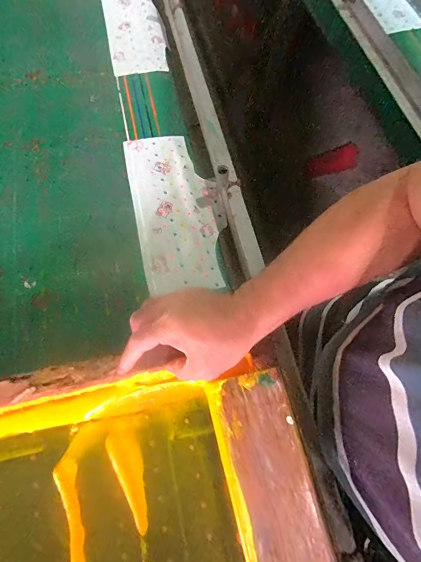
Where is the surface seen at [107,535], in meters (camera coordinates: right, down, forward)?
(-0.120, 0.287, 0.423)

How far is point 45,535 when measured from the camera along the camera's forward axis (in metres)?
0.419

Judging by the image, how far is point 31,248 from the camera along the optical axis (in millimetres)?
559

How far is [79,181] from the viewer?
61.5 cm

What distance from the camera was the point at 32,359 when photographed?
484mm

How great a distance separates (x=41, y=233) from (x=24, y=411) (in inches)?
11.02

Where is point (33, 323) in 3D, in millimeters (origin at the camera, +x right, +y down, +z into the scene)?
(-266, 62, 515)

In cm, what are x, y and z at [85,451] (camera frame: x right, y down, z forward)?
(-15.3, 20.5, 43.9)

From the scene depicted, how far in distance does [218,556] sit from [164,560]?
2.33 inches

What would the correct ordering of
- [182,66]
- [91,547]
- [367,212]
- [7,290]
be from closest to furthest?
[367,212] → [91,547] → [7,290] → [182,66]

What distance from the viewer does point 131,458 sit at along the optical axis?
0.439m

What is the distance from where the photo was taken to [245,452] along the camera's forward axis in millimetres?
408

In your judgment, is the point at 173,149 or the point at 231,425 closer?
the point at 231,425

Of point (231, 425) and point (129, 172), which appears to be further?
point (129, 172)

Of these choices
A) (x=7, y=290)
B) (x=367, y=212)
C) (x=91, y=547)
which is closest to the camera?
(x=367, y=212)

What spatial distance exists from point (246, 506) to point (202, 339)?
7.87 inches

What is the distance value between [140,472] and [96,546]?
85 mm

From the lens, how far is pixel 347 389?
38.4 centimetres

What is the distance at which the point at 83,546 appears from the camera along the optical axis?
415mm

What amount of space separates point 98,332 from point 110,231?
0.174 meters

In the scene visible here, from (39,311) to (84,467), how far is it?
22.7 centimetres

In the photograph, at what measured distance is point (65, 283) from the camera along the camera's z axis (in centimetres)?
54.5
